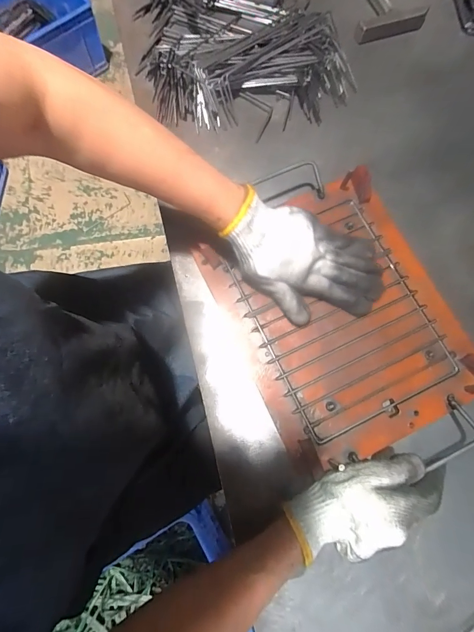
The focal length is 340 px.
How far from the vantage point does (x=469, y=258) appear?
43.2 centimetres

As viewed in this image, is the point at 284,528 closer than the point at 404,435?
Yes

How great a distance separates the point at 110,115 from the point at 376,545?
42.2cm

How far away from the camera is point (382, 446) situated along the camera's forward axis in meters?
0.36

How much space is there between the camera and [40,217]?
119.6 cm

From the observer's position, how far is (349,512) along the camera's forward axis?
0.30 m

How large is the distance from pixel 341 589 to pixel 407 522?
11.5 centimetres

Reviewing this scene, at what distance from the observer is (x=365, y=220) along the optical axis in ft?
1.40

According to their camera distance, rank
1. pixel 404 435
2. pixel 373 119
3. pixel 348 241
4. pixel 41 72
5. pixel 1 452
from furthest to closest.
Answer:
pixel 373 119 → pixel 348 241 → pixel 404 435 → pixel 41 72 → pixel 1 452

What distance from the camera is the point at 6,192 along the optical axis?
47.61 inches

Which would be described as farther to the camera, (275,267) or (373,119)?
(373,119)

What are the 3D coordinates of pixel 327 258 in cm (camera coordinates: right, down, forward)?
(10.3, -6.6, 38.7)

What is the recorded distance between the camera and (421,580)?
0.34 metres

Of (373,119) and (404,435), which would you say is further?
(373,119)

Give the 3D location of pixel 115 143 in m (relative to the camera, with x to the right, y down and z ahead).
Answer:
(-0.097, -0.138, 0.271)

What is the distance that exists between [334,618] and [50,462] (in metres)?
0.32

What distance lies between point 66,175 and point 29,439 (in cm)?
130.1

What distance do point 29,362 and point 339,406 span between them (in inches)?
11.68

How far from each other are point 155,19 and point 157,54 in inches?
2.86

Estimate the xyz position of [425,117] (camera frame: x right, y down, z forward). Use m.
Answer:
(0.267, -0.281, 0.480)

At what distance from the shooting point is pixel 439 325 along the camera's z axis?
395mm

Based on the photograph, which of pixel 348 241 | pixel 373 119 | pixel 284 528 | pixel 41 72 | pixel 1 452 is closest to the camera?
pixel 1 452

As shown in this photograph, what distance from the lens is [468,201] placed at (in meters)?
0.45
